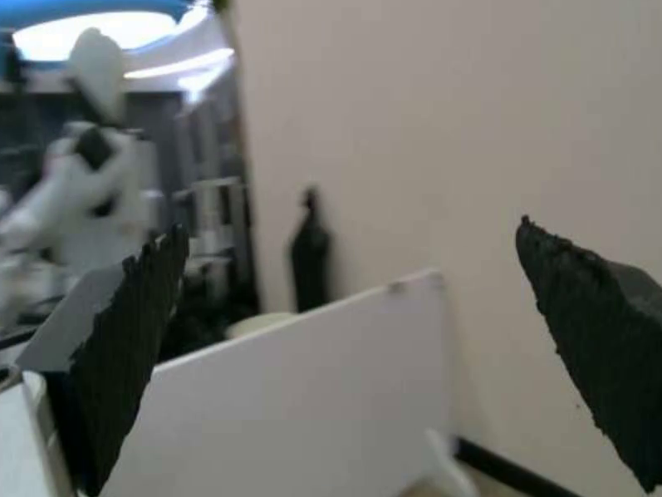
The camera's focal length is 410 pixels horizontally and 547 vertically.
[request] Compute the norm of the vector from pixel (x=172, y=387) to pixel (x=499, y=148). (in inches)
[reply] Somewhere around 30.6in.
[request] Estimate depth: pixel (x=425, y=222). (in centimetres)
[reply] I'd estimate 115.5cm.
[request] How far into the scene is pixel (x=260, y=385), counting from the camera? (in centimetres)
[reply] 78.5cm from the camera.
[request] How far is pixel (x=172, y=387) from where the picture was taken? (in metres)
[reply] Roughly 0.698m.
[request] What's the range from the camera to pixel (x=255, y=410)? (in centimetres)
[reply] The camera is 78.0cm from pixel (x=255, y=410).
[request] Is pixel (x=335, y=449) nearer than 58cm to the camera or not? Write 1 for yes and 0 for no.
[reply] 0
